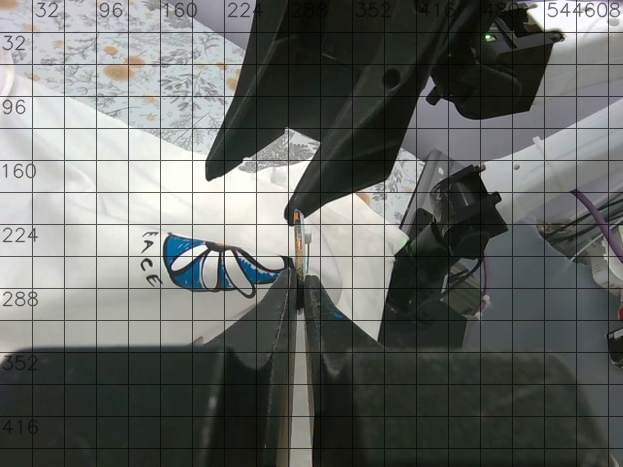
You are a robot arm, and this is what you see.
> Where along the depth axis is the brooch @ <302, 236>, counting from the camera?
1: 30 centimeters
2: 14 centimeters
2
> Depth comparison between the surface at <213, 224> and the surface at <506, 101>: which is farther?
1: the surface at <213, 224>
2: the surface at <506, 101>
1
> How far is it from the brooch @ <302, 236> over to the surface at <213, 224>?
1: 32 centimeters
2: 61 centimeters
1
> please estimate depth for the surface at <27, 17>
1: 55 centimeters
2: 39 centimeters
1
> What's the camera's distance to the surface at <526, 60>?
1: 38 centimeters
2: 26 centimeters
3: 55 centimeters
2
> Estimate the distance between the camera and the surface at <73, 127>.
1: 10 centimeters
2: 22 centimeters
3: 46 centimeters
3
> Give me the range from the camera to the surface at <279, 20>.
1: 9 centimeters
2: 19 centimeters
2
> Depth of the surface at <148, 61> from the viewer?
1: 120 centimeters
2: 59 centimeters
2
